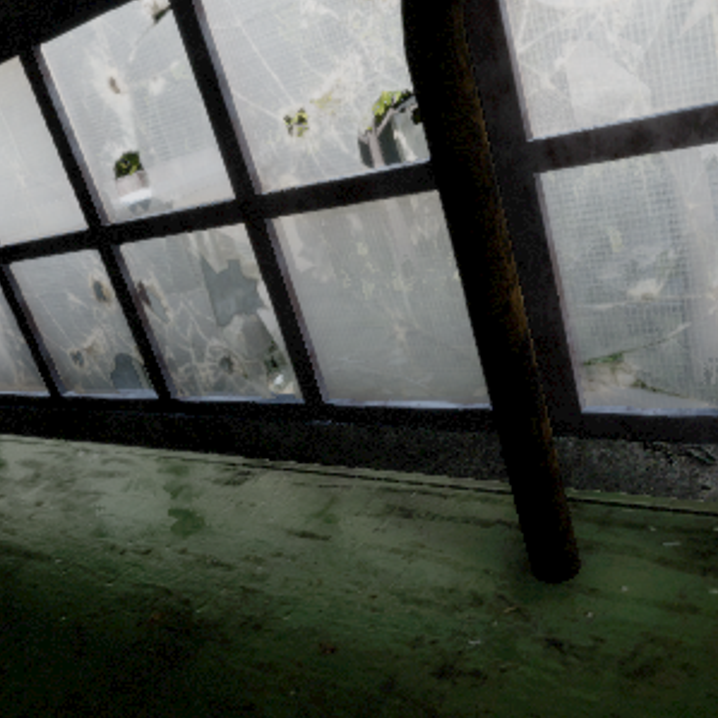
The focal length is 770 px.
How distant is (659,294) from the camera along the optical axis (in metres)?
11.4

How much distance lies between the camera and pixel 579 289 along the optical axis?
43.3ft

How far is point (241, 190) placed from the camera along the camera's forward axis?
12.8 feet

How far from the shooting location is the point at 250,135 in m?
3.84

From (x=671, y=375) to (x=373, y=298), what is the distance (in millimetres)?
7251

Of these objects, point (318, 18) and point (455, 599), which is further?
point (318, 18)

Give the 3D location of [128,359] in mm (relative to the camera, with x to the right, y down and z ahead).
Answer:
(-3710, 6, 12365)

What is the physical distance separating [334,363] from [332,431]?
6155mm

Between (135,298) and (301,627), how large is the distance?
322 centimetres

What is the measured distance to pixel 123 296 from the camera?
15.9 ft

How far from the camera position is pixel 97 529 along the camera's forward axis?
2.99 meters

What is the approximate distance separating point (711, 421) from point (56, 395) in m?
4.69

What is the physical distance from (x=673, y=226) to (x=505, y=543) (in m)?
7.48

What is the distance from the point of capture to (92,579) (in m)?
2.65

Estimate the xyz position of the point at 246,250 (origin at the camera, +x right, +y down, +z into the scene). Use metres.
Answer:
(-2.11, -2.01, 14.36)

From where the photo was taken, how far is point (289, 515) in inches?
105

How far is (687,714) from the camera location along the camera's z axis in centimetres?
153

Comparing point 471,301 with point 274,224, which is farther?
point 274,224

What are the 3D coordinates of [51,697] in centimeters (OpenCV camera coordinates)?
(-85, 94, 213)

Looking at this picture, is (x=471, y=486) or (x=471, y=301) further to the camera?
(x=471, y=486)

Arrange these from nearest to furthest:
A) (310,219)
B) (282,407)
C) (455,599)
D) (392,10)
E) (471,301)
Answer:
(471,301), (455,599), (282,407), (392,10), (310,219)

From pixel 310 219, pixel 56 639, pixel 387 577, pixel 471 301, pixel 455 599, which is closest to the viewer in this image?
pixel 471 301

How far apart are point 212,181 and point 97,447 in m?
10.5
